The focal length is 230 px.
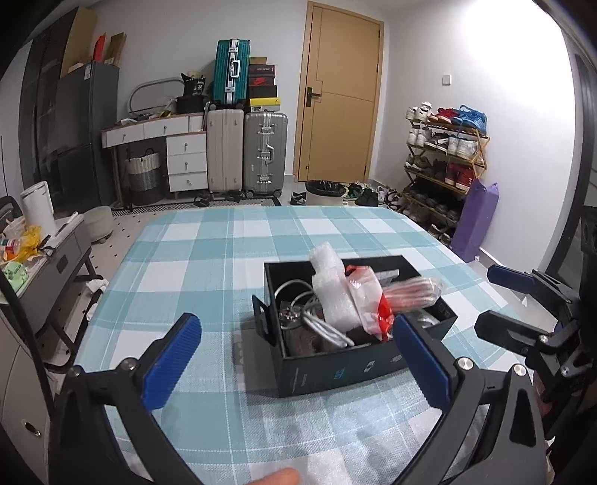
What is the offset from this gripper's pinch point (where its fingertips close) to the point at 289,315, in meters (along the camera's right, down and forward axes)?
(-0.008, 0.039, 0.112)

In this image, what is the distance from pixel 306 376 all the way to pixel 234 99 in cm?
191.3

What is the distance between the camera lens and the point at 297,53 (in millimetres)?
1661

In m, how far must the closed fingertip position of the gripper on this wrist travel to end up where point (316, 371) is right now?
0.070

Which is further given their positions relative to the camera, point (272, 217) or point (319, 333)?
point (272, 217)

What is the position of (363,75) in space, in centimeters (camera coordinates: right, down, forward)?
(72.6, -188.7, 191.6)

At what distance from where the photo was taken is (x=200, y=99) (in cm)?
144.4

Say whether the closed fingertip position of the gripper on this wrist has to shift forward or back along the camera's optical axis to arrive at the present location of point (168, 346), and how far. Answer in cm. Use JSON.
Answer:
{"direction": "back", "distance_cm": 5.6}

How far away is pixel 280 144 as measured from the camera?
5.667ft

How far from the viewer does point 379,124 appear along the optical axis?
224.5 centimetres

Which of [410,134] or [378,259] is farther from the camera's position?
[410,134]

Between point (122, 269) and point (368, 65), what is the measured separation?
2.782 metres

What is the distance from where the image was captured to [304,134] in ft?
7.155

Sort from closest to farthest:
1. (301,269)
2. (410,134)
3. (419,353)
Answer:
1. (419,353)
2. (301,269)
3. (410,134)

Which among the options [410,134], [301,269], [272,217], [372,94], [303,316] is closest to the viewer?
[303,316]

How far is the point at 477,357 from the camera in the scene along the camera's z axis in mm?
209

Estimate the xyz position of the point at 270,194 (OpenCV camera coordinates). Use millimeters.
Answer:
(-235, -461, 1949)

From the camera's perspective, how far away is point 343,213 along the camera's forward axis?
59.0 cm

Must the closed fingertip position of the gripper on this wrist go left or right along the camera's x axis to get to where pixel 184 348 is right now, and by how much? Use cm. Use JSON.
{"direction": "left", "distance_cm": 5.0}

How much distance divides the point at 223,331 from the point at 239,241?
211 mm

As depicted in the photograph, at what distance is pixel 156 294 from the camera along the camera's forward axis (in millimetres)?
270

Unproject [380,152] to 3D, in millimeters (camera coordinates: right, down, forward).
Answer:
(962, -1118, 2384)

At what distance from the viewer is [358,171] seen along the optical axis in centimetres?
256.1

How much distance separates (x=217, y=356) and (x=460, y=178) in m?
1.603

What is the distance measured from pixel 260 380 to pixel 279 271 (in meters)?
0.117

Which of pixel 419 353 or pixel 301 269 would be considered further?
pixel 301 269

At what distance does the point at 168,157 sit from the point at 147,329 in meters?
1.796
